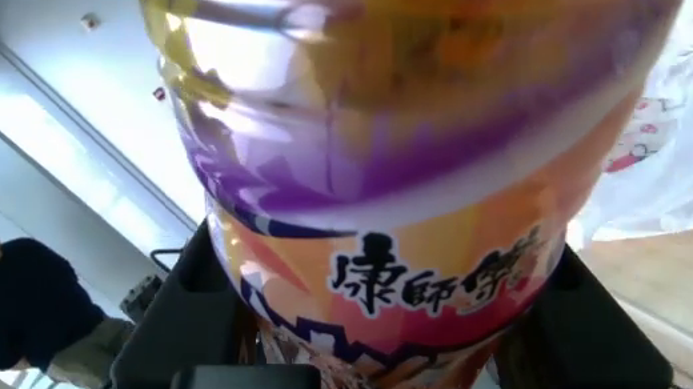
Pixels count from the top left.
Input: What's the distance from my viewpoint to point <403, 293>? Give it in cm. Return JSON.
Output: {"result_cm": 6.4}
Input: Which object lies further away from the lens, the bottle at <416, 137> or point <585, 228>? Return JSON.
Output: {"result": "point <585, 228>"}
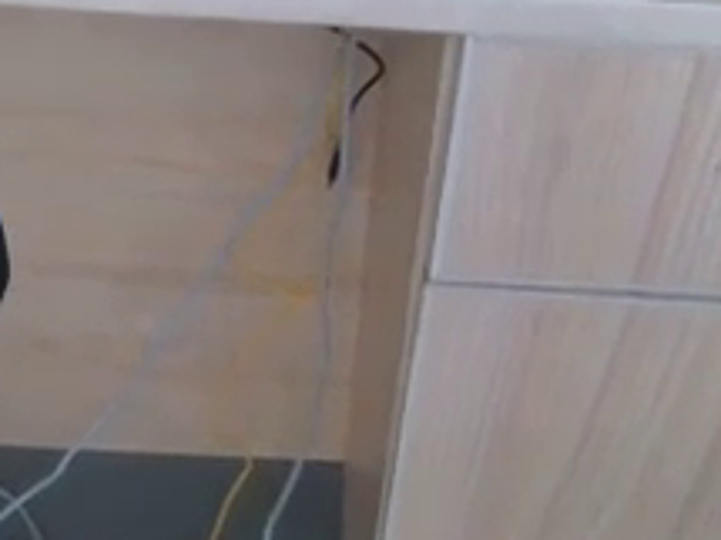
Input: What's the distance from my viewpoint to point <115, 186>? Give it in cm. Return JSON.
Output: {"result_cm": 103.5}
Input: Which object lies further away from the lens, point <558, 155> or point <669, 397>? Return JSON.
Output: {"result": "point <669, 397>"}
